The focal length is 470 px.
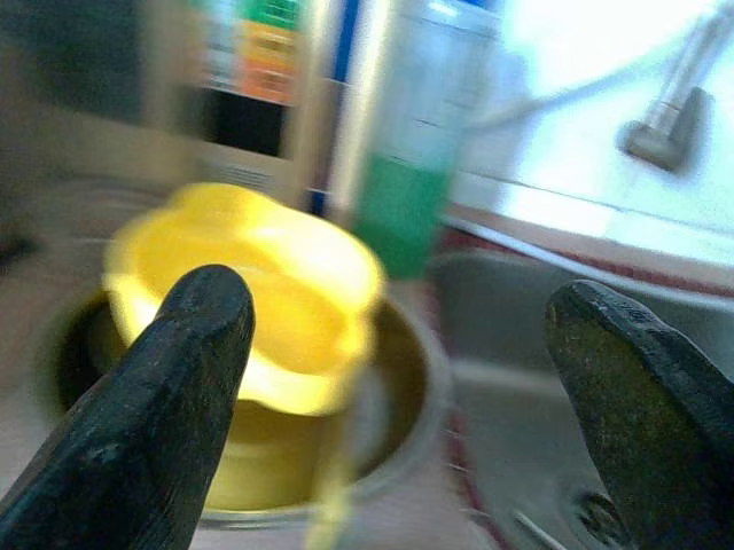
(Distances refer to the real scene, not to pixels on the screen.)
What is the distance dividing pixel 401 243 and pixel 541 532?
25.9cm

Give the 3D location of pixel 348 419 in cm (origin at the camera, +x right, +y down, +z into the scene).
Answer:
(-1.0, 6.3, 20.0)

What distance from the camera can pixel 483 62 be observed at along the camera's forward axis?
271mm

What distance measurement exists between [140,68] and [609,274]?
1.404 feet

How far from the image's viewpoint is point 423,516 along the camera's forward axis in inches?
7.12

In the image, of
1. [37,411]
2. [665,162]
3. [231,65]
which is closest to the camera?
[37,411]

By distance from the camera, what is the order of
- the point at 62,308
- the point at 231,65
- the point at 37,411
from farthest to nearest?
the point at 231,65 > the point at 62,308 > the point at 37,411

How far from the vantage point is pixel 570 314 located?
0.302 ft

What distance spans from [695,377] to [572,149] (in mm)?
466

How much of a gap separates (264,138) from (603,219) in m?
0.40

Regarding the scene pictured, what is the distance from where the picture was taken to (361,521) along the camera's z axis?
6.76 inches

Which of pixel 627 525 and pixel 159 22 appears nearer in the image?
pixel 627 525

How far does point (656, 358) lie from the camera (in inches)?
2.77

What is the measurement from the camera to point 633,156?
18.11 inches

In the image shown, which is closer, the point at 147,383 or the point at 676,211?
the point at 147,383

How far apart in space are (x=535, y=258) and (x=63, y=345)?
38.3cm

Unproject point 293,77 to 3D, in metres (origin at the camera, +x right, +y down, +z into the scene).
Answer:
(-0.047, -0.116, 0.273)

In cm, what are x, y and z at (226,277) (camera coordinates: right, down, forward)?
(-2.9, 0.1, 9.3)

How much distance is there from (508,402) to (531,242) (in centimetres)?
16.6

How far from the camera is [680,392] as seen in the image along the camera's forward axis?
0.07 meters

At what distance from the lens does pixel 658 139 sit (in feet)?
1.38

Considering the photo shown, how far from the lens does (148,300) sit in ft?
0.56

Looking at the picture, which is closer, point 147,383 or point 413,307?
point 147,383
